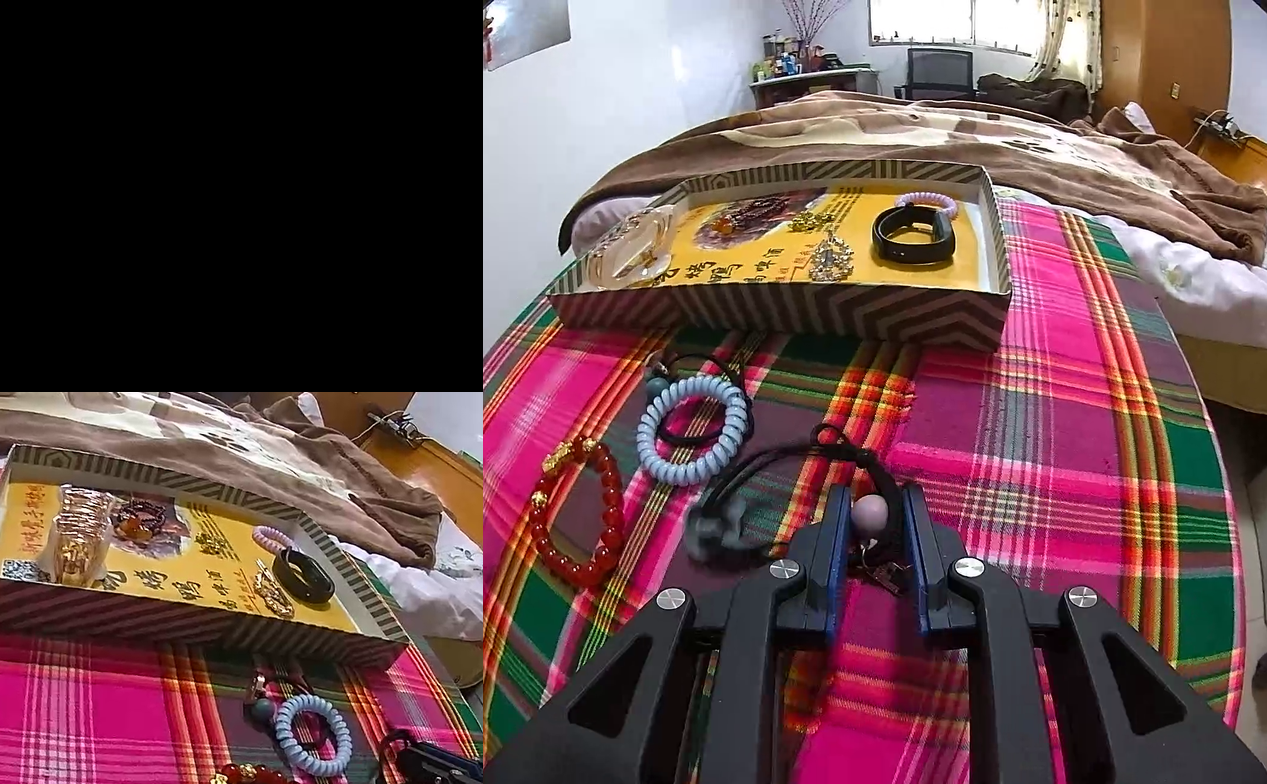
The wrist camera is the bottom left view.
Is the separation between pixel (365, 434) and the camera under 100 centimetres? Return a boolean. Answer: false
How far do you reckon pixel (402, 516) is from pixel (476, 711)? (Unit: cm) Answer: 61.2 centimetres
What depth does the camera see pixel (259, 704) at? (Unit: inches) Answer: 8.9 inches
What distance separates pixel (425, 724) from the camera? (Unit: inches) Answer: 12.5 inches
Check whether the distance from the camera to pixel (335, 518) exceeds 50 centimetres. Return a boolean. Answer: true
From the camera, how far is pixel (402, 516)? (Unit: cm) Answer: 124.1 centimetres
